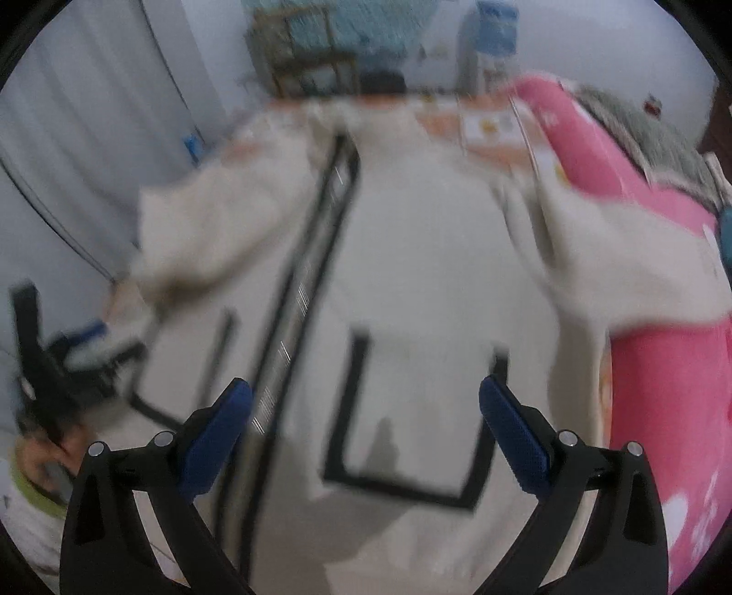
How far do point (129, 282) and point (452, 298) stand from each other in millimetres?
425

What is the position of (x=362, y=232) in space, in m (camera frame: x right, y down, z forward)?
(0.000, -0.069, 0.275)

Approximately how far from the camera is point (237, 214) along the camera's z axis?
30.7 centimetres

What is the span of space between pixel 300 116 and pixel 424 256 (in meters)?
0.40

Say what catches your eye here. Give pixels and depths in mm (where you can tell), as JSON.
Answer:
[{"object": "black-trimmed patch pocket", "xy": [412, 403], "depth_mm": 193}, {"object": "pink blanket", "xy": [664, 380]}, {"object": "silver zipper", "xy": [293, 348], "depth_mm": 227}]

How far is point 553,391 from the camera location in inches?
6.66

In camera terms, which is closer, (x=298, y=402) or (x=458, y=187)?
(x=298, y=402)

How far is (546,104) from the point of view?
343 mm

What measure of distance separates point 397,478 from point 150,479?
16.7cm

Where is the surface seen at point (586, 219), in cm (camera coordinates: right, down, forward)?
(22.6, -8.3, 20.8)

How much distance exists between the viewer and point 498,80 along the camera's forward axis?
1.13 m

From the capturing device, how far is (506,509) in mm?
140

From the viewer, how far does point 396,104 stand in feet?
1.39

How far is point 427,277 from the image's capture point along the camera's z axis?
0.24 meters

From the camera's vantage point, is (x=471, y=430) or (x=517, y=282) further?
(x=517, y=282)

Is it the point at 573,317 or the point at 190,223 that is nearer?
the point at 573,317

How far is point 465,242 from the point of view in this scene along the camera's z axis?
254 mm

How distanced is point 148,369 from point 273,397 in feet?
0.52
